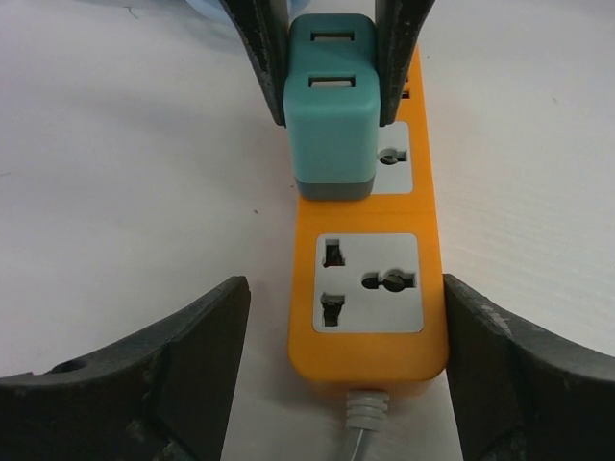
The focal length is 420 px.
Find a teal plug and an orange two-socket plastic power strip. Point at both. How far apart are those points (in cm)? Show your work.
Teal plug: pixel (331, 84), depth ≈ 11.3 cm
Orange two-socket plastic power strip: pixel (390, 362), depth ≈ 12.0 cm
Gap in the image plane ≈ 8.0 cm
Depth gap = 12.0 - 11.3 = 0.7 cm
Distance = √(gap in the image plane² + depth gap²) = √(8.0² + 0.7²) = 8.0 cm
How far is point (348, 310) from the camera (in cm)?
12.7
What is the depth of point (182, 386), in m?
0.089
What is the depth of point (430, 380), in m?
0.119
